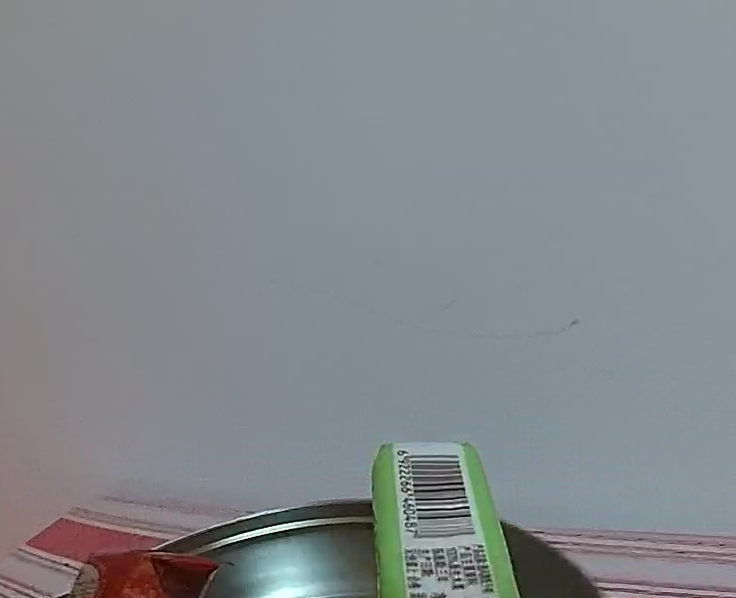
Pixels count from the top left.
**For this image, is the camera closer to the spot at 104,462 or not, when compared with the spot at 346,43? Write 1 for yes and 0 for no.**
0

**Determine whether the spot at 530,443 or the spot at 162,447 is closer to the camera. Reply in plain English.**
The spot at 530,443 is closer.

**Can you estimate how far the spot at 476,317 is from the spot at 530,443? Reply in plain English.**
Looks like 9.1 cm.

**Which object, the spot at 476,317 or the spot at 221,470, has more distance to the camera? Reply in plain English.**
I think the spot at 221,470.

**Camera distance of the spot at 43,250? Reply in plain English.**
Around 53.6 cm.

